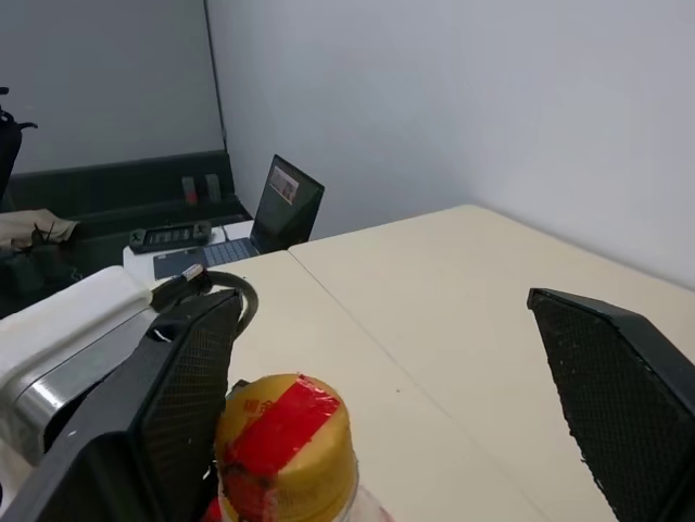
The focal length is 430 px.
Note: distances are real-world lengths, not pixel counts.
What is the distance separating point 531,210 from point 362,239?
0.300 m

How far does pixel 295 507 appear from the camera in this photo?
0.081 m

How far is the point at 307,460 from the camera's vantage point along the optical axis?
8.1 centimetres

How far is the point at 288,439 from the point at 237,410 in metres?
0.012

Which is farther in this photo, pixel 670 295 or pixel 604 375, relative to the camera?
pixel 670 295

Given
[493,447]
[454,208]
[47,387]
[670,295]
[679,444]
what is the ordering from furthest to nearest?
[454,208] → [670,295] → [493,447] → [47,387] → [679,444]

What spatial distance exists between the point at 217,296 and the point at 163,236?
1027mm

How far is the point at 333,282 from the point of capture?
0.603 m

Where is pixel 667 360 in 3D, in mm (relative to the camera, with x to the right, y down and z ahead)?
(50, 15, 65)

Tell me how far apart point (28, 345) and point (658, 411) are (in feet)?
0.440

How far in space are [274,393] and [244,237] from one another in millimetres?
980

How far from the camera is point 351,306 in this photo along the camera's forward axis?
21.42 inches

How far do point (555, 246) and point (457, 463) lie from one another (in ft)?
1.527

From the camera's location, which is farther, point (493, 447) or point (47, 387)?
point (493, 447)

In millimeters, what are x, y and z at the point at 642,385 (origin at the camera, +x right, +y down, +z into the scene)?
(46, 19, 65)

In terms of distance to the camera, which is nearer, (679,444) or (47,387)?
(679,444)

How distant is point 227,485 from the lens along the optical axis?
8.2cm

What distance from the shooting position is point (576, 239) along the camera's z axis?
68.5 centimetres

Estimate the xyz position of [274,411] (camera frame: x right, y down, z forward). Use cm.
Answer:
(-1.4, 3.1, 9.0)

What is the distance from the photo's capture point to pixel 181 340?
71mm

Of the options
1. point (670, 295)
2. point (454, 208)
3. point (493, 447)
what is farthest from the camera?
point (454, 208)

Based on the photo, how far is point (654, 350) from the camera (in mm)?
67

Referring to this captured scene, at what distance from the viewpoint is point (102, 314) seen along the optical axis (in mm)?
116
